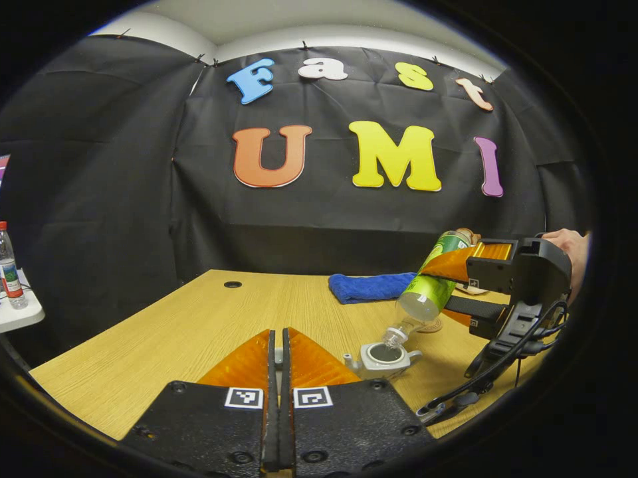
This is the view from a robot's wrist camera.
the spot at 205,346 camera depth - 0.251 m
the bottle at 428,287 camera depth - 0.201 m
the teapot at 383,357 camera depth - 0.202 m
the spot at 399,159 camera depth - 0.685 m
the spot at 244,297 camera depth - 0.480 m
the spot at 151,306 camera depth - 0.330 m
